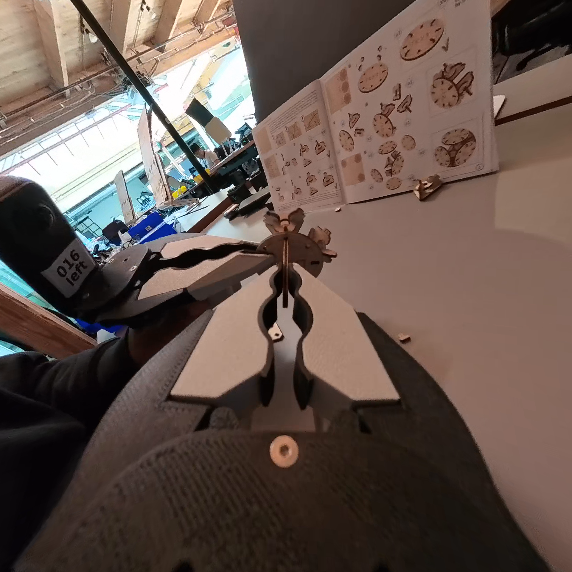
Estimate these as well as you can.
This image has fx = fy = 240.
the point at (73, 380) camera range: 10 inches.
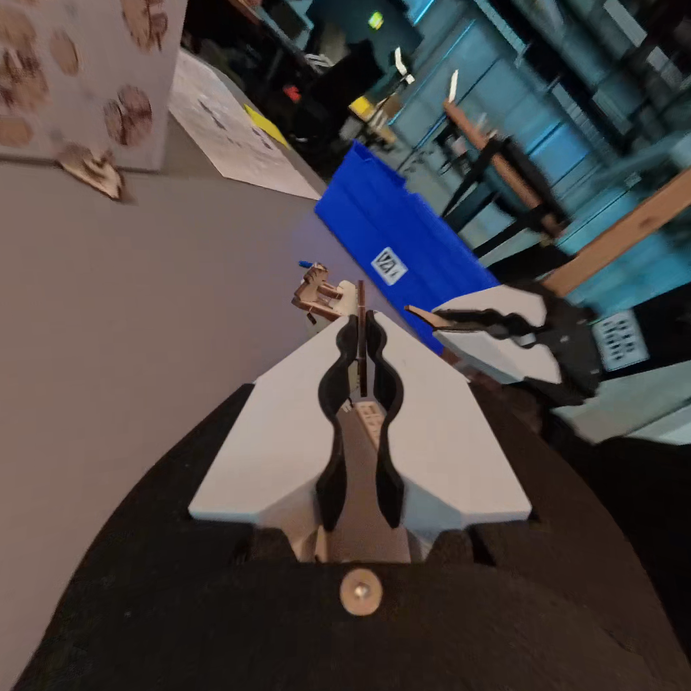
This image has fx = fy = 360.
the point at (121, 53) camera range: 9 inches.
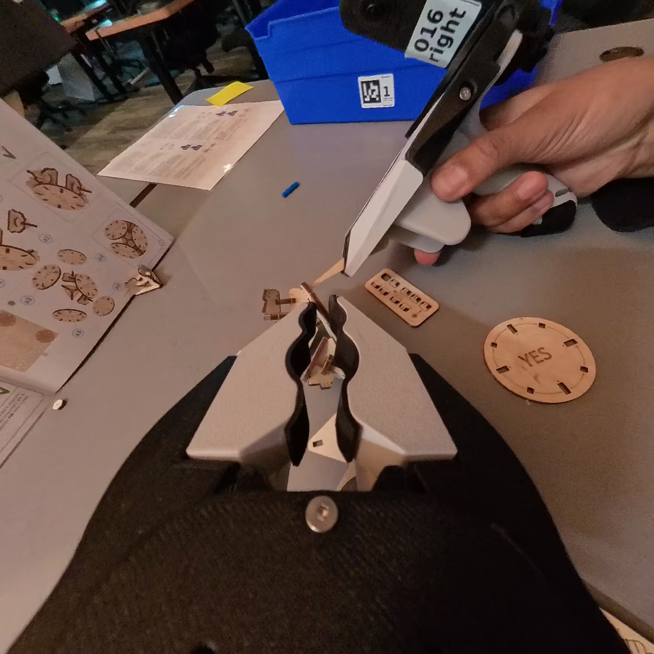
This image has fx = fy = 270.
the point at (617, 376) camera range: 6 inches.
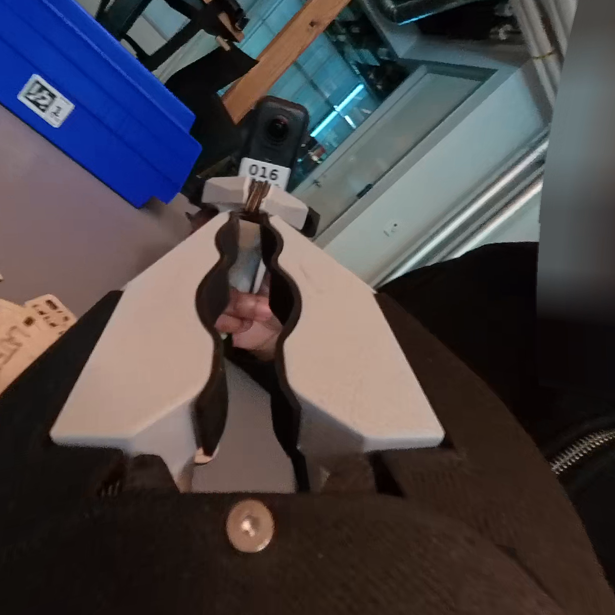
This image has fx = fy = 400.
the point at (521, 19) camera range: 97 inches.
